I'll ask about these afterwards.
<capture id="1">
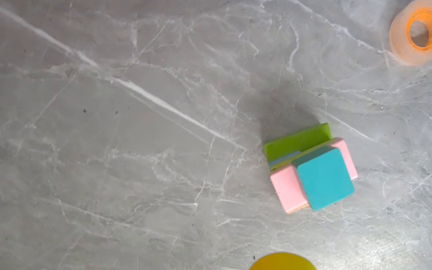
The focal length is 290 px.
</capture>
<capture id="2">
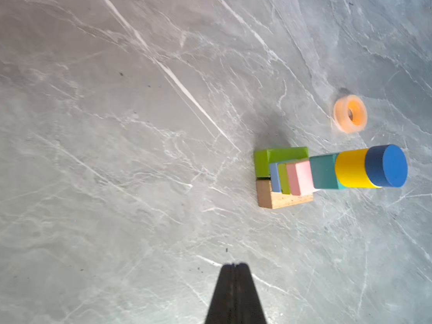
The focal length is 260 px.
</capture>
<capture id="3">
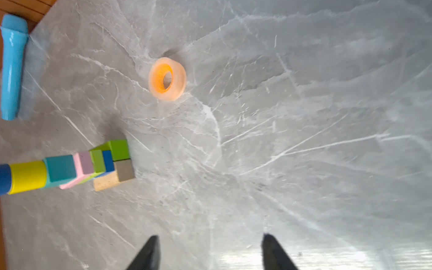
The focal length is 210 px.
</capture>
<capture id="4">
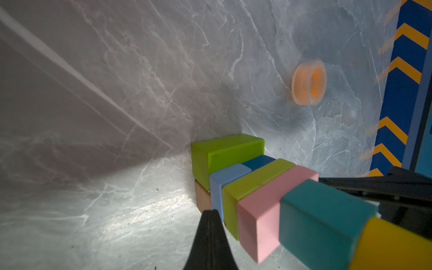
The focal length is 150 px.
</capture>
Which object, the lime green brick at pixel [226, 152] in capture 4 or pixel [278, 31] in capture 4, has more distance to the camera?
Looks like pixel [278, 31] in capture 4.

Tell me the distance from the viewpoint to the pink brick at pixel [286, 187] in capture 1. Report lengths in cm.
About 20.3 cm.

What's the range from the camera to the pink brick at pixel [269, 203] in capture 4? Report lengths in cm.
The camera is 8.1 cm from the pink brick at pixel [269, 203] in capture 4.

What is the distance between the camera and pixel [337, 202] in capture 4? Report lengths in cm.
The depth is 7.3 cm.

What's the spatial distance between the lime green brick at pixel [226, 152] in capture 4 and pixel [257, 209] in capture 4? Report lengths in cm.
approx 4.6 cm

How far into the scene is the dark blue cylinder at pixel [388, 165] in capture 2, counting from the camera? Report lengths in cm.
About 18.4 cm from the camera.

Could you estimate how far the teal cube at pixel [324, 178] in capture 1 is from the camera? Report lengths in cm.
That's 17.0 cm.

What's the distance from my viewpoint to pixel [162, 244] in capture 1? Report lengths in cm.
It's roughly 29.6 cm from the lens.

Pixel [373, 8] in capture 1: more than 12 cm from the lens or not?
yes

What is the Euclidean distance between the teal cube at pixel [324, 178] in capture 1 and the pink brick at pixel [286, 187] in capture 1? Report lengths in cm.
I'd say 3.8 cm.

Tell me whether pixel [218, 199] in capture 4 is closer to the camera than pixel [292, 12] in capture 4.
yes

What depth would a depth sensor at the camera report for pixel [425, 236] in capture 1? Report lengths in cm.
Around 25.4 cm.

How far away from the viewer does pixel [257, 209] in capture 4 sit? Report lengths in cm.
7.9 cm, roughly.

